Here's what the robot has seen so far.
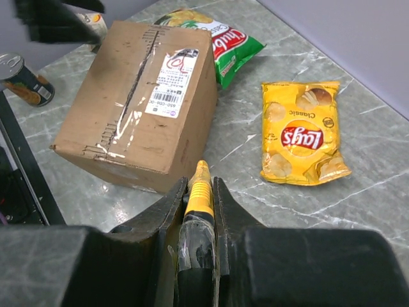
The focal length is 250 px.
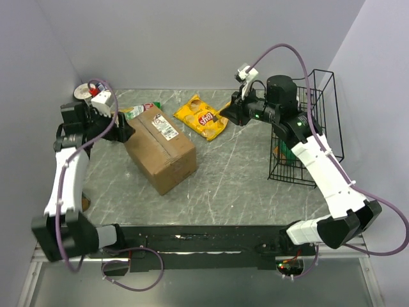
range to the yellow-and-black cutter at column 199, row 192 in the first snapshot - 11.6 centimeters
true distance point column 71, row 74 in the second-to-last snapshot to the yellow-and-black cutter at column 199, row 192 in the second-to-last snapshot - 68.3 centimeters
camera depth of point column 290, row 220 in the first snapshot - 47.8 centimeters
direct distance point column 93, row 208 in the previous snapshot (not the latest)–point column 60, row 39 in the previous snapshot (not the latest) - 32.6 centimeters
